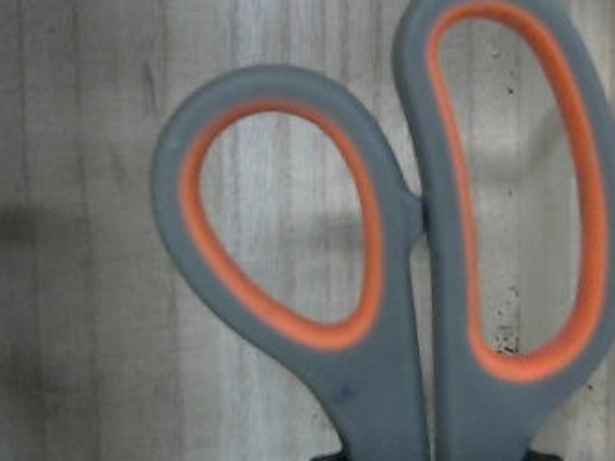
How far does the camera sit from the spot at (248, 404) (m)? Leave out the unit.
0.218
Which is the more distant of the spot at (84, 102) and the spot at (514, 412)?
spot at (84, 102)
Need depth of the spot at (444, 146) from the camera. I need it in m. Leave out the unit.
0.137
